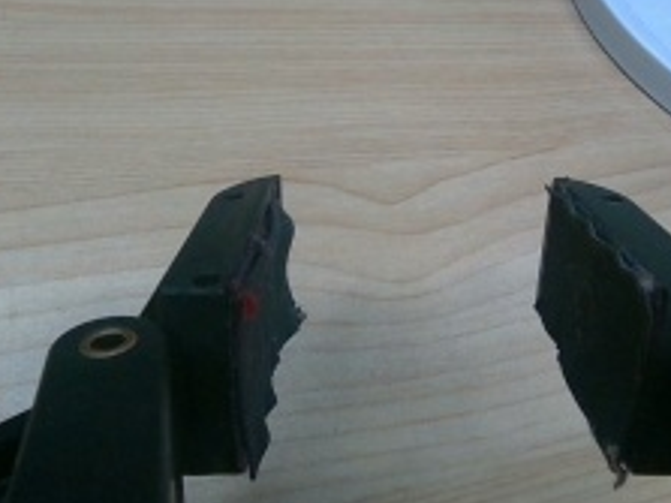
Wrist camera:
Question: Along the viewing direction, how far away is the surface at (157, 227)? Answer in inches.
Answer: Around 6.7 inches

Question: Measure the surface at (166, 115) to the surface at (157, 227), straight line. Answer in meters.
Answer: Around 0.039 meters

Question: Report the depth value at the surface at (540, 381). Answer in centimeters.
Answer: Around 15.7 centimeters

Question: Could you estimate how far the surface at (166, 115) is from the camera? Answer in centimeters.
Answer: Around 19.0 centimeters

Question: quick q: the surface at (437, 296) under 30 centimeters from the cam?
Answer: Yep

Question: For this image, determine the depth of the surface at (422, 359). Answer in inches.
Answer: Around 6.2 inches

